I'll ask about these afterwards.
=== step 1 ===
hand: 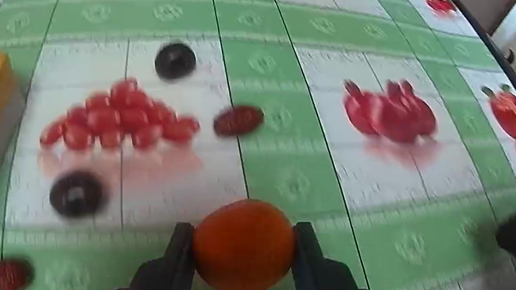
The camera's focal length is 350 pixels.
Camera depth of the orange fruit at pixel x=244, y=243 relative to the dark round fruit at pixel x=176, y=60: closer.
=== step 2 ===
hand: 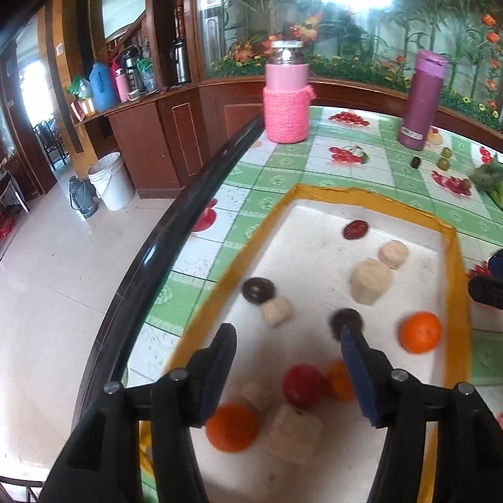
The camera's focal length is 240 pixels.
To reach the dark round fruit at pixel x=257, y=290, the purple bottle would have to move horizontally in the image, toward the left.
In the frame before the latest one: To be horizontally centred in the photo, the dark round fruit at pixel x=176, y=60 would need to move right.
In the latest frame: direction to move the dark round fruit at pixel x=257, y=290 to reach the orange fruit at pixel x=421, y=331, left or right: right
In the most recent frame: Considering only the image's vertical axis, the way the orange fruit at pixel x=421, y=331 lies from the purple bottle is down.
